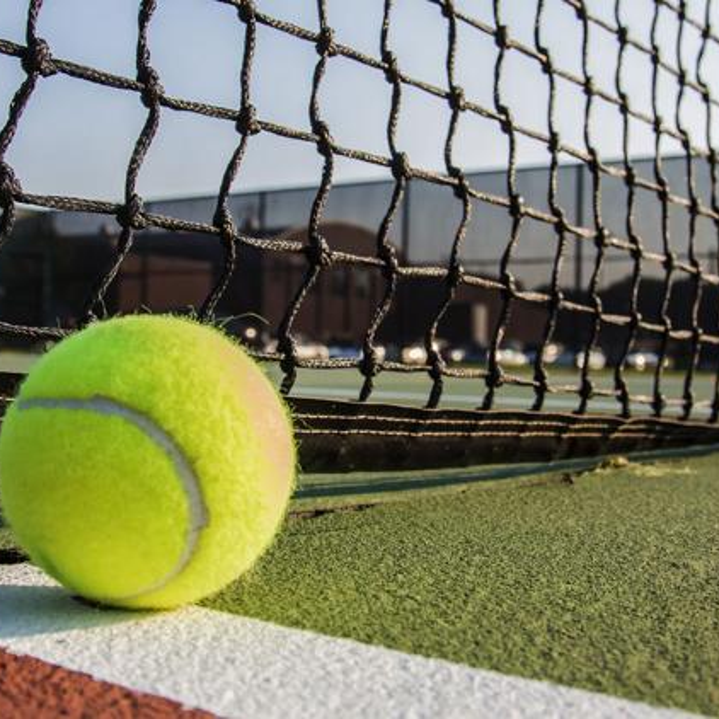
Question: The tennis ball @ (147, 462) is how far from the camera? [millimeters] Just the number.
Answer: 328

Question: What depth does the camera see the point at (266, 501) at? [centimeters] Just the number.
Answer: 34.5

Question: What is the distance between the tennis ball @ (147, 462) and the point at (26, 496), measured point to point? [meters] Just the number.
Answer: 0.029

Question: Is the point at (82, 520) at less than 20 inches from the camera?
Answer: Yes

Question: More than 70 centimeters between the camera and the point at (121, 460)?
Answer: No

